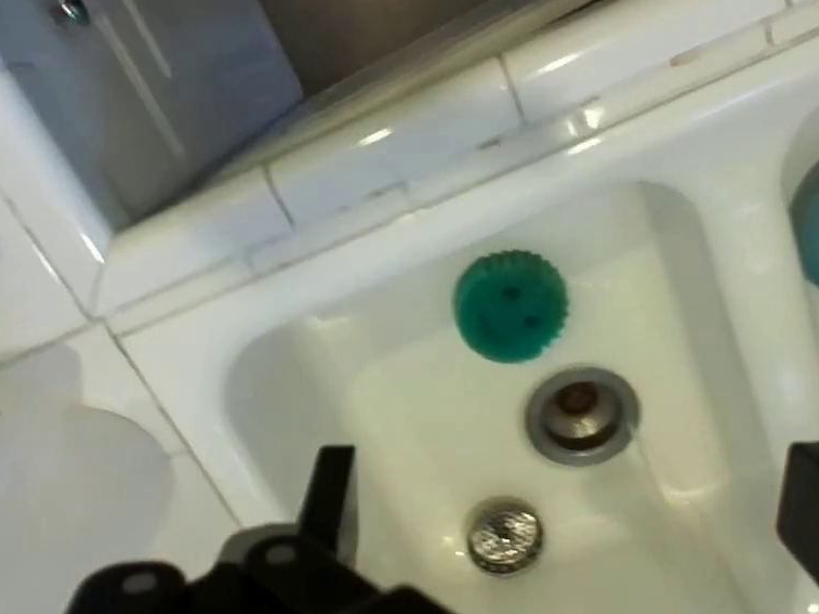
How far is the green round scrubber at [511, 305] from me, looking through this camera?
27.5 in.
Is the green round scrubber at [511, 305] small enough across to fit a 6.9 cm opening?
No.
